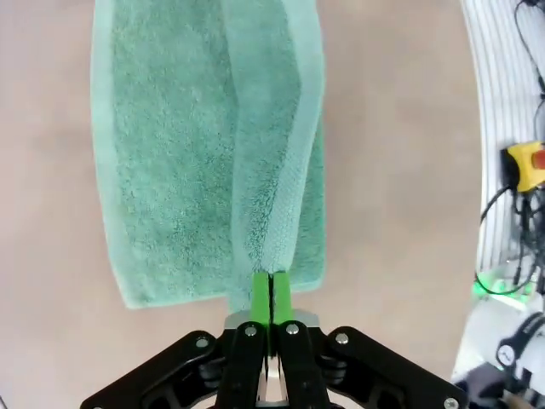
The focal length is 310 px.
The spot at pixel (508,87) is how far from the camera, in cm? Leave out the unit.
43.6
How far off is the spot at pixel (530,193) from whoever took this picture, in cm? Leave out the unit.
43.3
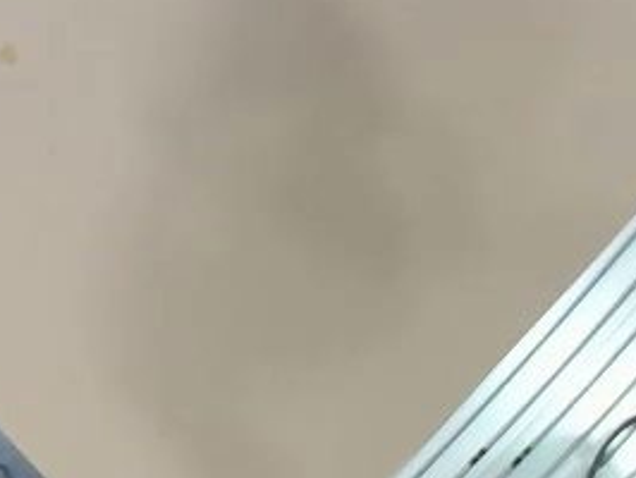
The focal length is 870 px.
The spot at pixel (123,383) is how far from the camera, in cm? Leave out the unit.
71.2
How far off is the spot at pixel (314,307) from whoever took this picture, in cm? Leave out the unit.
68.0
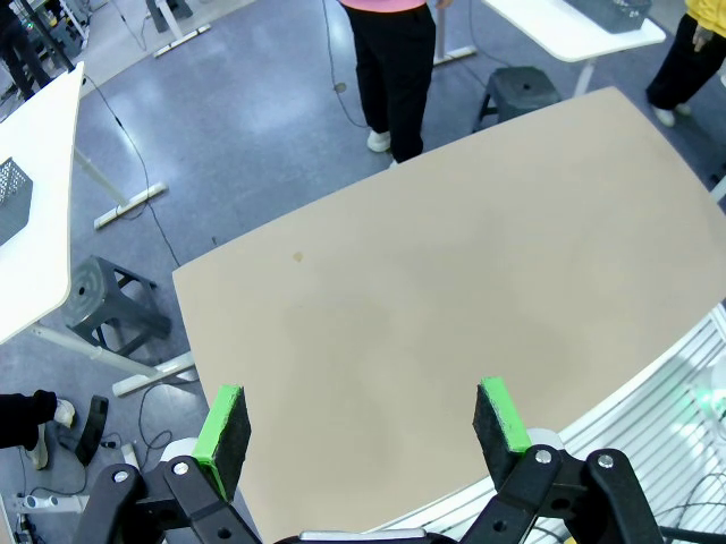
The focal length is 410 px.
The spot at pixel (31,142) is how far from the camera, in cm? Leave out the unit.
110.2
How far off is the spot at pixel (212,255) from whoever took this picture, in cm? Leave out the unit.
80.0
